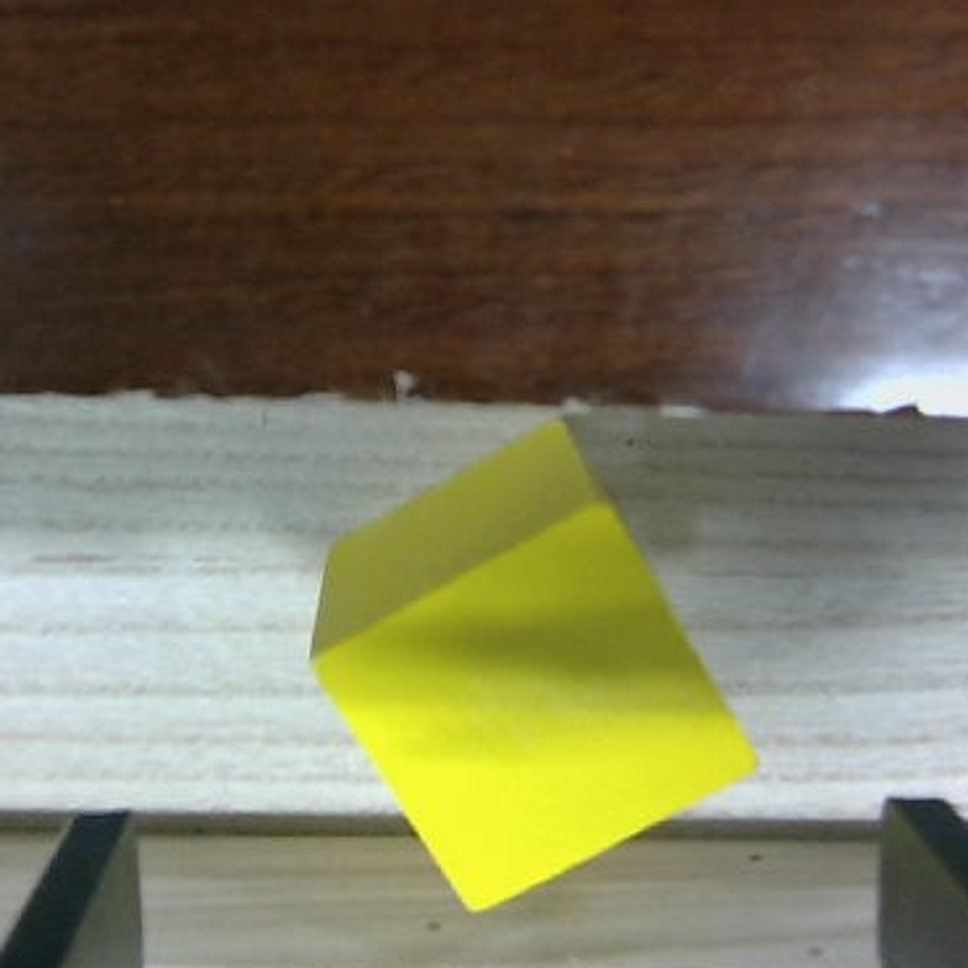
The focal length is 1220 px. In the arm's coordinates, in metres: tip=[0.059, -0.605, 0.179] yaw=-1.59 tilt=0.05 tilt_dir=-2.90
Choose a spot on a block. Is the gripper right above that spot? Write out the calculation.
Block: pixel (531, 693)
Where the gripper would land: (489, 762)
Gap right in the image ≈ 0.007 m
Gap up in the image ≈ 0.011 m
Image right, in the arm's axes = (cos(yaw), sin(yaw)) = (cos(-1.59), sin(-1.59)) = (-0.019, -1.000)
Image up, in the arm's axes = (-sin(yaw), cos(yaw)) = (1.000, -0.019)
Move = gap right × image right + gap up × image up = 0.007 × (-0.019, -1.000) + 0.011 × (1.000, -0.019) = (0.011, -0.007) m
New position = tip + move = (0.059, -0.605) + (0.011, -0.007) = (0.070, -0.612) m
Length of the move = √(0.011² + (-0.007)²) = 0.013 m
Lined up (within 0.02 m)? 0.013 < 0.02, so yes
